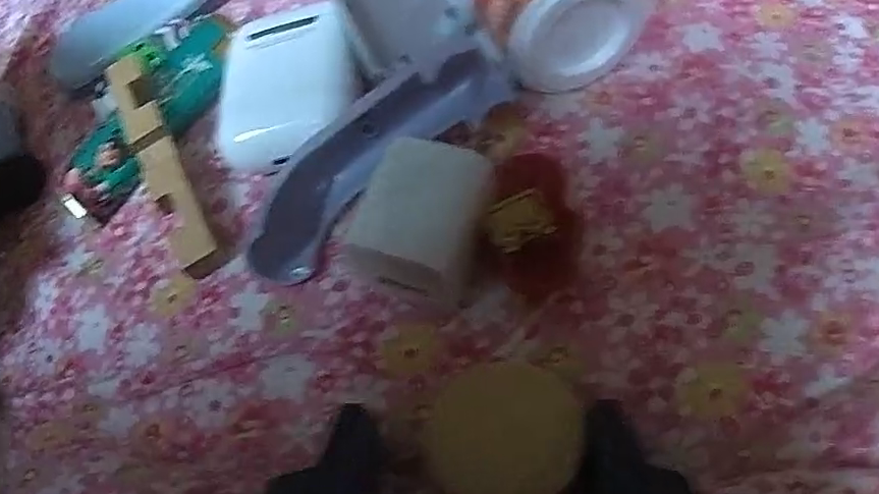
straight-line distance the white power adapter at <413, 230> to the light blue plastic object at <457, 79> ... 1.5 inches.
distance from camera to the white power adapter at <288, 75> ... 6.3 inches.
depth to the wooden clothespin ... 5.9 inches.
